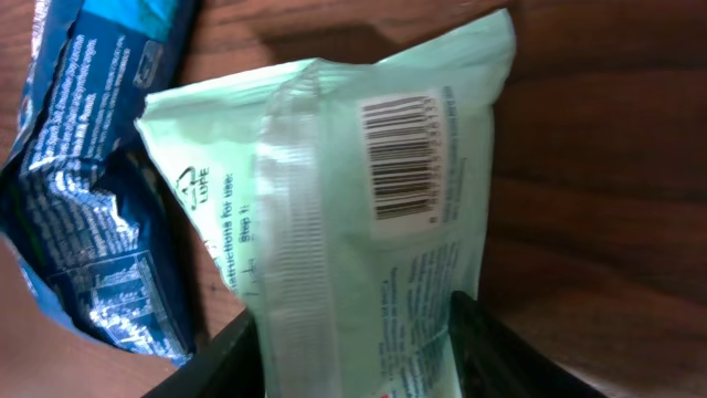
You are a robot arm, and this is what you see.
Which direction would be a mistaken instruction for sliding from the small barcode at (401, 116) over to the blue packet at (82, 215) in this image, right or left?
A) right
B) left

A)

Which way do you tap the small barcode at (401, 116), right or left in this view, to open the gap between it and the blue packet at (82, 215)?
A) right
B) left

A)

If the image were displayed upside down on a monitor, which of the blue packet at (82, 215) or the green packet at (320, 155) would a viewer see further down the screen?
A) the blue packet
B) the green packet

B)

